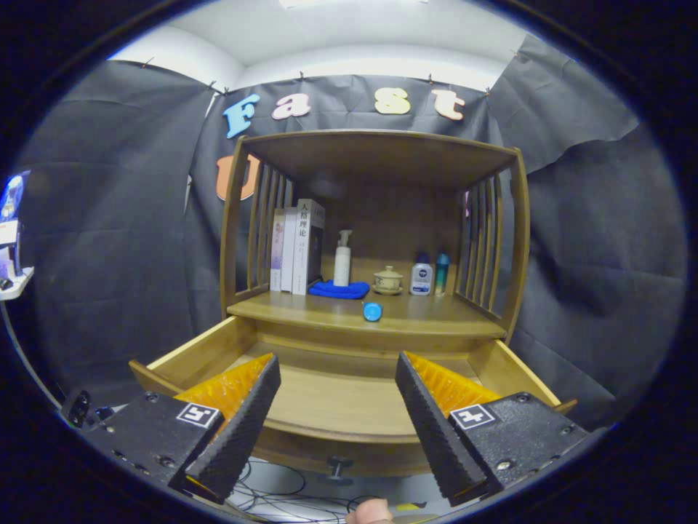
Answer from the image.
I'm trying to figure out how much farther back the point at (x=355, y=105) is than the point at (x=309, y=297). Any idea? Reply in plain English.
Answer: The depth gap between the point at (x=309, y=297) and the farther point at (x=355, y=105) is 27.9 cm.
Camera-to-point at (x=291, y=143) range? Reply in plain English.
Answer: From the lens, the point at (x=291, y=143) is about 40.3 cm away.
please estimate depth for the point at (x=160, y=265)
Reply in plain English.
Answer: In this image, the depth of the point at (x=160, y=265) is roughly 90.9 cm.
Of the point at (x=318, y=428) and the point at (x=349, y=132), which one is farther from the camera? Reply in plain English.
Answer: Of the two, the point at (x=349, y=132) and the point at (x=318, y=428), the farther is the point at (x=349, y=132).
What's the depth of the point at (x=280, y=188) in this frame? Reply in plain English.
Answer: The estimated depth of the point at (x=280, y=188) from the camera is 60.1 cm.
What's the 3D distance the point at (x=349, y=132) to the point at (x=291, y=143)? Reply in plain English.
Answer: Measured in 3D, the distance from the point at (x=349, y=132) to the point at (x=291, y=143) is 12.4 cm.
